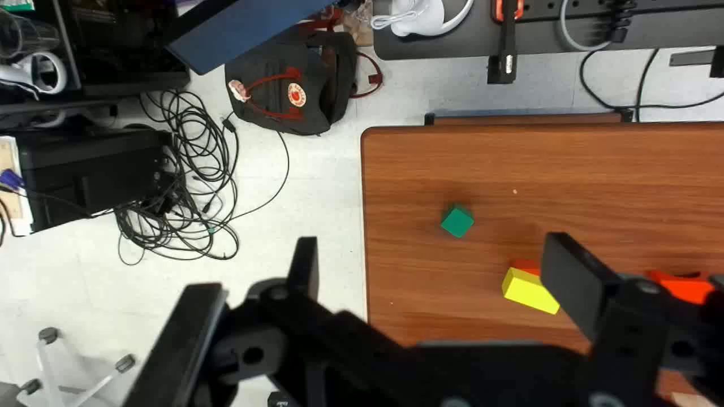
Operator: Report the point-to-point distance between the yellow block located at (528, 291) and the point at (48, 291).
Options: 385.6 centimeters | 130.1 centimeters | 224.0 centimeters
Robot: 224.0 centimeters
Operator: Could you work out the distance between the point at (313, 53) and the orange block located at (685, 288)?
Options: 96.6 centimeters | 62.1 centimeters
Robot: 96.6 centimeters
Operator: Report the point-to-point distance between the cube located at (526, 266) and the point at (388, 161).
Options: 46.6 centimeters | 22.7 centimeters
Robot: 22.7 centimeters
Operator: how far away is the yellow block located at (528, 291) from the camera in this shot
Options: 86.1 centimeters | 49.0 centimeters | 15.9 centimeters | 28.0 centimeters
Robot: 49.0 centimeters
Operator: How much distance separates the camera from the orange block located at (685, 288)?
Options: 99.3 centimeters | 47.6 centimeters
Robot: 47.6 centimeters
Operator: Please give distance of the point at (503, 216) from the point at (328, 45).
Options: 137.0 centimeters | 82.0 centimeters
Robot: 82.0 centimeters
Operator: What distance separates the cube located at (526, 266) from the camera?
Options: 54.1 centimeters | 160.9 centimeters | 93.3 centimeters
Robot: 54.1 centimeters
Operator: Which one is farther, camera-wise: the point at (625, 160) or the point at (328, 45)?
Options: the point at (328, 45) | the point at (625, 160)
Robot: the point at (328, 45)
